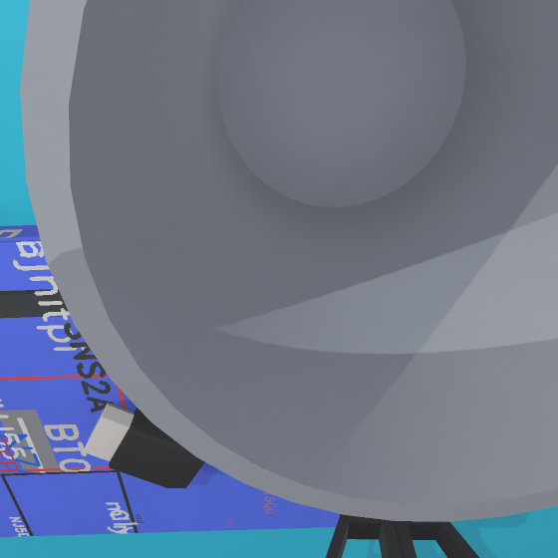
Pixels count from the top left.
From the lens, the plug seen at column 140, row 448 is about 15.1 centimeters away.
The mug seen at column 314, row 236 is at a depth of 11.0 centimeters.
The z-distance from the camera to the surface at column 358, row 129 is 12.1 centimeters.
The actual distance between the mug seen at column 314, row 236 and the plug seen at column 140, row 448 is close to 9.6 centimeters.
Straight-line distance, the surface at column 221, row 156 to the surface at column 287, row 197: 3.1 centimeters.
The surface at column 36, row 291 has a depth from the camera of 13.7 centimeters.
Along the optical axis, the surface at column 287, row 197 is offset behind the surface at column 221, row 156 by 2.7 centimeters.
The z-distance from the camera to the surface at column 21, row 159 is 12.8 centimeters.
